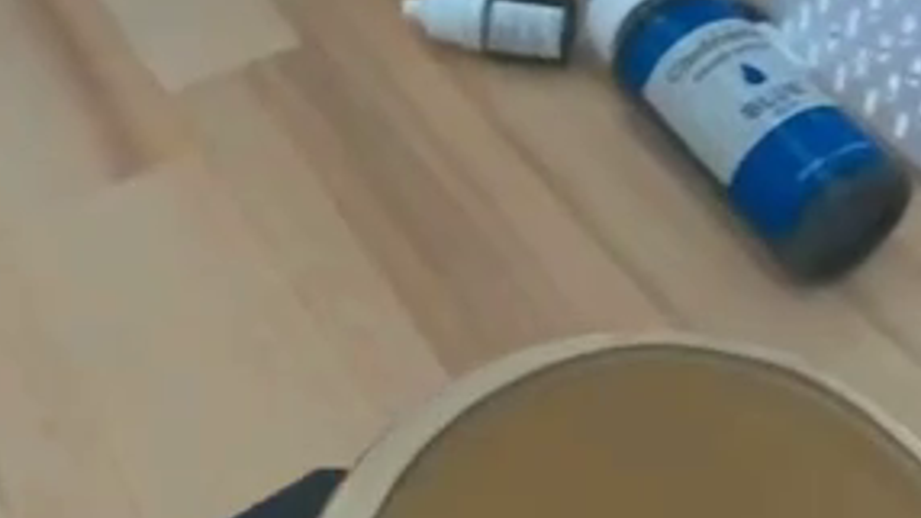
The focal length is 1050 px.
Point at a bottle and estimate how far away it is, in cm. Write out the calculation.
Position in the image: (813, 181)
Opposite edges: (685, 140), (783, 52)
Size in pixels = √((783 - 685)² + (140 - 52)²) = 132 px
Actual size ≈ 3.0 cm
Distance from the camera = focal length · actual size / size in pixels = 1050 · 3.0 / 132 = 23.9 cm
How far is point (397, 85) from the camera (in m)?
0.29
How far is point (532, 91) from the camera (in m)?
0.28
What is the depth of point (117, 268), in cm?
24.6
